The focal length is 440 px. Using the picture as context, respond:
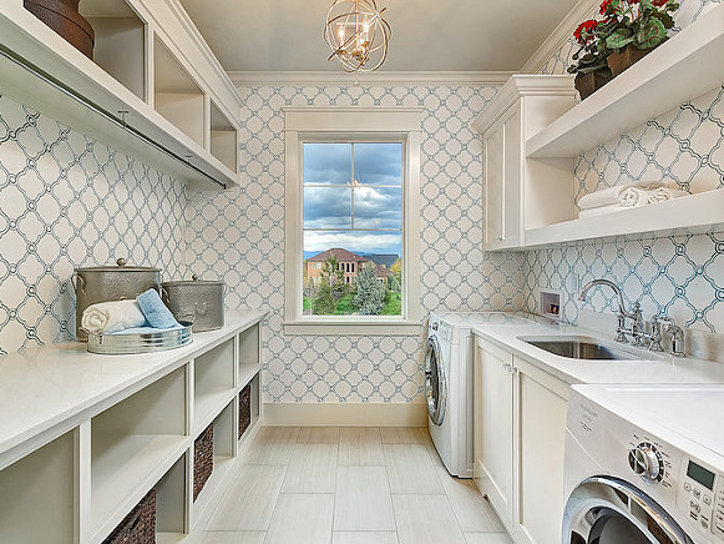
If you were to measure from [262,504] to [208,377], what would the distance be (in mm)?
770

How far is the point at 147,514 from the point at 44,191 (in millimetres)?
1316

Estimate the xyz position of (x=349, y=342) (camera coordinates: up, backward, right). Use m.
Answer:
(-0.55, -3.46, -0.10)

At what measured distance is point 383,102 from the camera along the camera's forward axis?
3.43 meters

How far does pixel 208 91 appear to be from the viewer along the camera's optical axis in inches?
105

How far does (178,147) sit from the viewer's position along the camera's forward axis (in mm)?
2353

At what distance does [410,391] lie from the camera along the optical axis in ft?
11.4

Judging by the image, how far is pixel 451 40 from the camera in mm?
2926

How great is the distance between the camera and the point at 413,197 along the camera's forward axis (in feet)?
11.2

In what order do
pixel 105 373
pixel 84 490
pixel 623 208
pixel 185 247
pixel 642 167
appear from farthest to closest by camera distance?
1. pixel 185 247
2. pixel 642 167
3. pixel 623 208
4. pixel 105 373
5. pixel 84 490

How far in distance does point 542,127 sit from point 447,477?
2.11 metres

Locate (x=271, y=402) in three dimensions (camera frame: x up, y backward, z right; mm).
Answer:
(-1020, -3458, -712)

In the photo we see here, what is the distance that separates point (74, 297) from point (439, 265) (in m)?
2.40

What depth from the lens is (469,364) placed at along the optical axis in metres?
2.60

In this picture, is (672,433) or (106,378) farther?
(106,378)

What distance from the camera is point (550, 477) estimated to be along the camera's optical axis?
157 centimetres

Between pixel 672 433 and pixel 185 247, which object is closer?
pixel 672 433

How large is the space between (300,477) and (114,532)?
138 centimetres

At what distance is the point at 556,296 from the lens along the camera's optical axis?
9.51 ft

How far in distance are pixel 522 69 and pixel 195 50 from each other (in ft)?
7.65

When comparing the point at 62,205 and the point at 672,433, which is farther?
the point at 62,205

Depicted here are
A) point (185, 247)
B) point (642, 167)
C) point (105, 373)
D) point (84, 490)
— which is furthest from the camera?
point (185, 247)

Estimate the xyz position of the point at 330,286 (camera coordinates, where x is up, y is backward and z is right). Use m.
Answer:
(-0.12, -3.58, -0.25)
